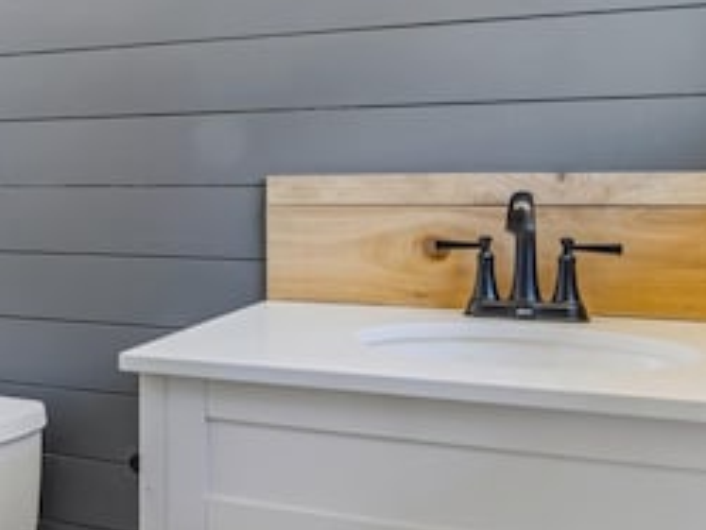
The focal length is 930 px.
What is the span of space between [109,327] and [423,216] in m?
0.60

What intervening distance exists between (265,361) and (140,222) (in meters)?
0.67

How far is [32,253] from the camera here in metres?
1.68

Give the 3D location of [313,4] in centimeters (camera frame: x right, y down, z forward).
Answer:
(-7, -43, 154)

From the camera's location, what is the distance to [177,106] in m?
1.60

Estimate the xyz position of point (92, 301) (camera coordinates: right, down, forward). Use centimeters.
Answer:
(-48, 7, 165)

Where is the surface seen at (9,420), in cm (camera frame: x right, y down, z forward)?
(-57, 26, 150)

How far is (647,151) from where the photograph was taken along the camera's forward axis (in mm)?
1455

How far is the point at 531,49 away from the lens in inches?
58.2

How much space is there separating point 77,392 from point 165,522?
647 mm

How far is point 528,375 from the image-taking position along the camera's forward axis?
40.1 inches

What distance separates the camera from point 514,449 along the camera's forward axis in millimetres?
986

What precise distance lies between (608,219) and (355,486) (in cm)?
62

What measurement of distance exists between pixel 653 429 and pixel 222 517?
464mm

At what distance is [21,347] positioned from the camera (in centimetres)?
170

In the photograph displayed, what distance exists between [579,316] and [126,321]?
2.49ft

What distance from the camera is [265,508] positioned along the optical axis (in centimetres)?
106

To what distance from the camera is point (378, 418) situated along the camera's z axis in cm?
102
